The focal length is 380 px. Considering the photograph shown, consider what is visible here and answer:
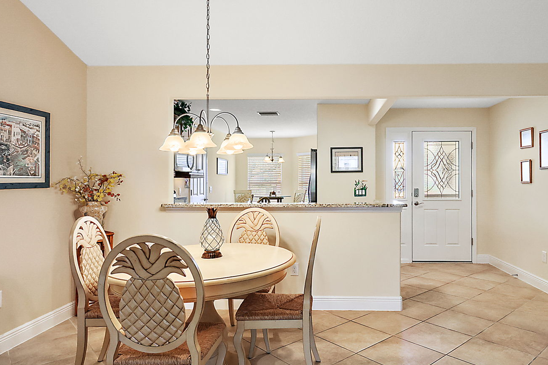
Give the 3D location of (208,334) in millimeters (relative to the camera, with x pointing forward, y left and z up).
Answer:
(1951, 310, -750)

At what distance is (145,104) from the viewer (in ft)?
12.1

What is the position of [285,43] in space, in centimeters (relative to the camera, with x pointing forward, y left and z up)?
(325, -12, 118)

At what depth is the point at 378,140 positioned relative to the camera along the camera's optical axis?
5.49 meters

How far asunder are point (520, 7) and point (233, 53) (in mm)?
2301

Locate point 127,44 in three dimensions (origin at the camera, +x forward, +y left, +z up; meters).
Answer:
(3.41, 1.22, 1.17)

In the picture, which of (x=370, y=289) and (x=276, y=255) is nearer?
(x=276, y=255)

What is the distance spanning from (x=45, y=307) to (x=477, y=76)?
13.7ft

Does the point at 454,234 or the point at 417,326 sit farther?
the point at 454,234

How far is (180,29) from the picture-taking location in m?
3.19

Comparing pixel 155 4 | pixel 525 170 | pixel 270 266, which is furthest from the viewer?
pixel 525 170

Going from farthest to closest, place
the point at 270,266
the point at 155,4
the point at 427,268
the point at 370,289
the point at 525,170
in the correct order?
1. the point at 427,268
2. the point at 525,170
3. the point at 370,289
4. the point at 155,4
5. the point at 270,266

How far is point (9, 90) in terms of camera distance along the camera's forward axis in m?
2.96

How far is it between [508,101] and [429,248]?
2265 millimetres

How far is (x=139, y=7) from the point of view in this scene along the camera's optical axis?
9.80 ft

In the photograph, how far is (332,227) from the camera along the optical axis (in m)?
3.54

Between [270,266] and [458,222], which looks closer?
[270,266]

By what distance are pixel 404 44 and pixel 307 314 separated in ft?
7.68

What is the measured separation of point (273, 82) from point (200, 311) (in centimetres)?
243

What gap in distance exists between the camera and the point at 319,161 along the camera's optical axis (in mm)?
5609

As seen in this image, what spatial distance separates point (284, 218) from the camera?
356 cm

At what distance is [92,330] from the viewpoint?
131 inches

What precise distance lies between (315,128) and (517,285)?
5605 millimetres
